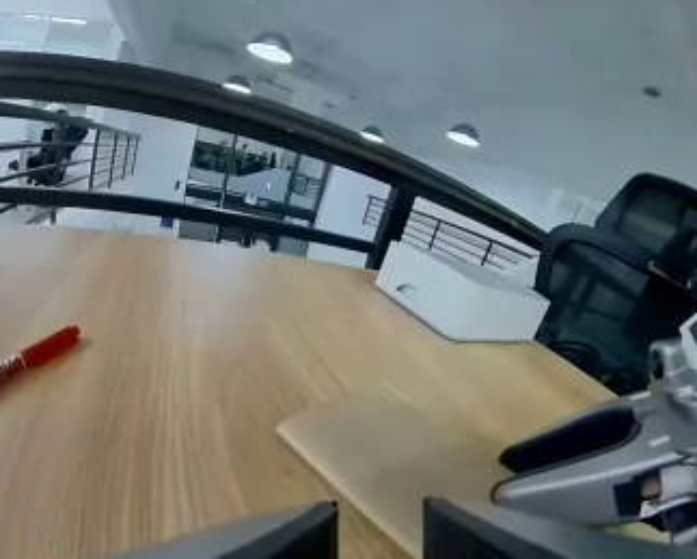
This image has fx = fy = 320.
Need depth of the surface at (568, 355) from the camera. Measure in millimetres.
691 mm.

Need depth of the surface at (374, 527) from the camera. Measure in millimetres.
129 mm.

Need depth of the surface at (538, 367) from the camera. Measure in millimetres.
428 mm.

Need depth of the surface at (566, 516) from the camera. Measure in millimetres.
114 mm.

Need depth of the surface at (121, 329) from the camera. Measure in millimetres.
232 mm.

